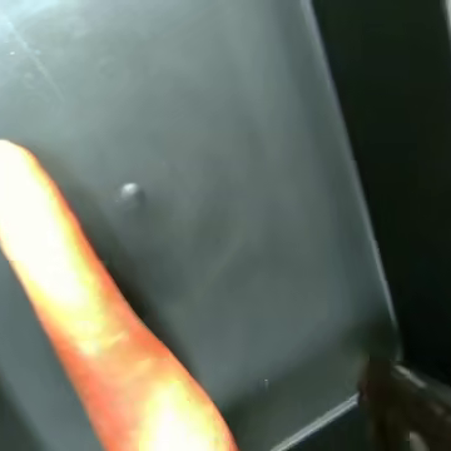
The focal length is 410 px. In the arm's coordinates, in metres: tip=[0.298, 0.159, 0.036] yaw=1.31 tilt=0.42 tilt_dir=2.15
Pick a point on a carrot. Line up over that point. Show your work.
Carrot: pixel (150, 409)
Going straight down, the gripper lands at: (146, 337)
Gap right in the image ~ 0.000 m
Gap up in the image ~ -0.019 m
Image right, in the arm's axes = (cos(yaw), sin(yaw)) = (cos(1.31), sin(1.31)) = (0.258, 0.966)
Image up, in the arm's axes = (-sin(yaw), cos(yaw)) = (-0.966, 0.258)
Move = gap right * image right + gap up * image up = 0.000 * (0.258, 0.966) + (-0.019) * (-0.966, 0.258) = (0.018, -0.005) m
New position = tip + move = (0.298, 0.159) + (0.018, -0.005) = (0.316, 0.154) m
Distance to move = sqrt(0.018**2 + (-0.005)**2) = 0.019 m
Already lined up (within 0.02 m)? 0.019 < 0.02, so yes
